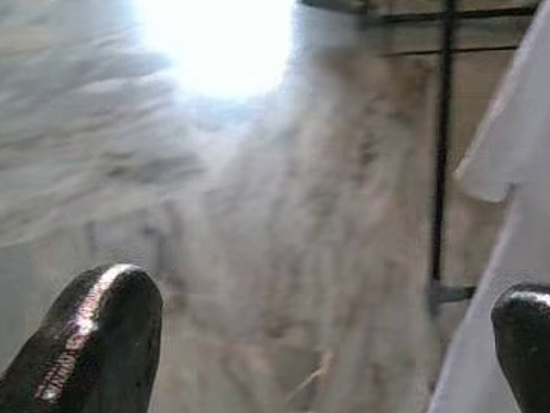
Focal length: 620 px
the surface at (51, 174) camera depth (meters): 1.14
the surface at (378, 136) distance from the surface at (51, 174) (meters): 0.61
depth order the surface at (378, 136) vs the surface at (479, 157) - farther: surface at (378, 136)
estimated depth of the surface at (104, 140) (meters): 1.20
